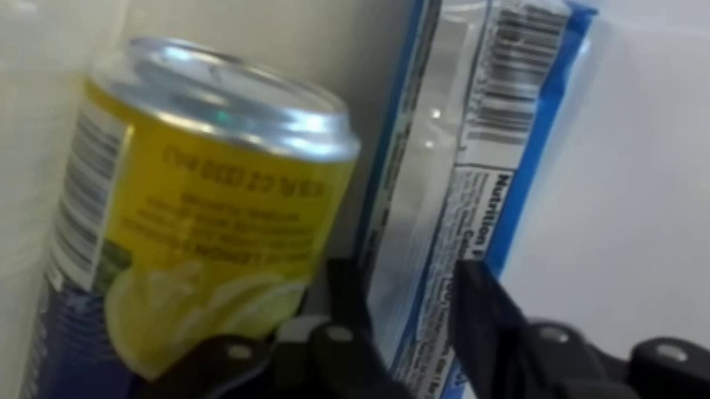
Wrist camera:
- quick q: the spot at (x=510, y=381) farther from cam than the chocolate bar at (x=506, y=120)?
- no
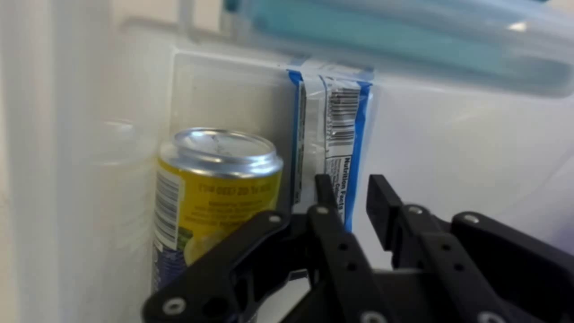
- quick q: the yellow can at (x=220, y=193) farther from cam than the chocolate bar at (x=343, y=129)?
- no
